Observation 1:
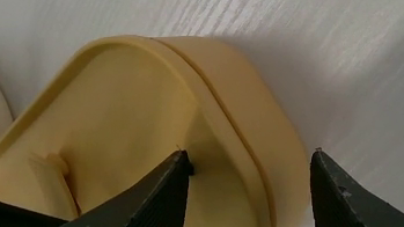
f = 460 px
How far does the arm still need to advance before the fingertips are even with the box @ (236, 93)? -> Around 2 centimetres
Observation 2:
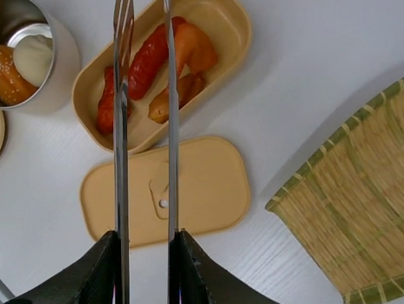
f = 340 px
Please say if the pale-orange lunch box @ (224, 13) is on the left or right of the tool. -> Right
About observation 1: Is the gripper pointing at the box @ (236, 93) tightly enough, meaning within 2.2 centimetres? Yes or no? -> Yes
